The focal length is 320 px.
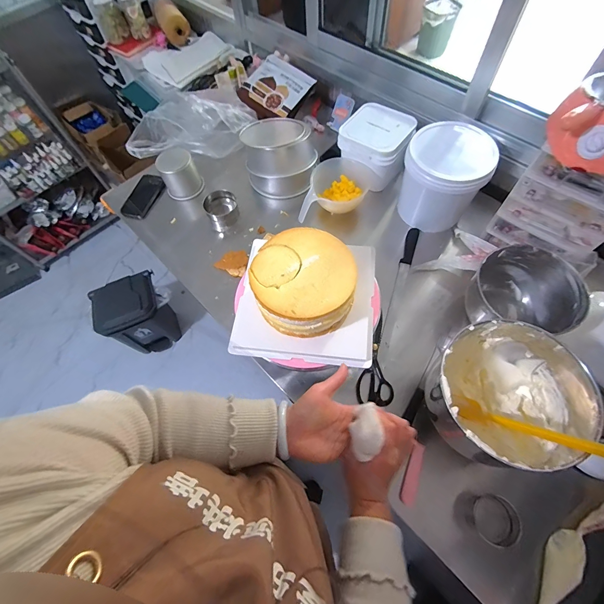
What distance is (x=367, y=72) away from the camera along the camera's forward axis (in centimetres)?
104.1

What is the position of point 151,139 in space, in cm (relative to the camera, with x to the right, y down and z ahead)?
(-47.6, -51.6, 101.3)

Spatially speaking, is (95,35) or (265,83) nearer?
(265,83)

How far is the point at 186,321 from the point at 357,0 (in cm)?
144.3

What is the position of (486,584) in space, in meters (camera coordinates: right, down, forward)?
(0.437, 0.671, 0.758)

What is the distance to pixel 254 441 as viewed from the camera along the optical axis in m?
0.408

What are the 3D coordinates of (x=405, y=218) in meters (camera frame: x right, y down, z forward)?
(0.284, -0.228, 0.878)

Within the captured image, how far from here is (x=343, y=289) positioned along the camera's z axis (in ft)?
1.777

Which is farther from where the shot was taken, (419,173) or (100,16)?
(100,16)

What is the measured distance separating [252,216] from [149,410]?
76.3cm

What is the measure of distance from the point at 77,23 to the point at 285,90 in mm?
1074

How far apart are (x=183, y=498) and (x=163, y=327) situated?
1344 millimetres

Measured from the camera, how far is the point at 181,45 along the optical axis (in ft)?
4.223

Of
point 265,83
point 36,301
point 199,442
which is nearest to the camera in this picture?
point 199,442

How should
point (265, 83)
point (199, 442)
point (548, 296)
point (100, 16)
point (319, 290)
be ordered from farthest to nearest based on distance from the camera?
1. point (100, 16)
2. point (265, 83)
3. point (548, 296)
4. point (319, 290)
5. point (199, 442)

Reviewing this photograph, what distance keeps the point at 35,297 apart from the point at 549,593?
217.0 cm

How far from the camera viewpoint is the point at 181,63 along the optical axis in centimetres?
125.6

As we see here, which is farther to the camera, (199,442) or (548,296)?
(548,296)

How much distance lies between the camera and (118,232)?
5.839 feet

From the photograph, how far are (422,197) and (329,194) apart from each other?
244 mm

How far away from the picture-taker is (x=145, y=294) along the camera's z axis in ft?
4.177

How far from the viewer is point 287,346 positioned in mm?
598

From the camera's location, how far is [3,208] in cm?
143.0
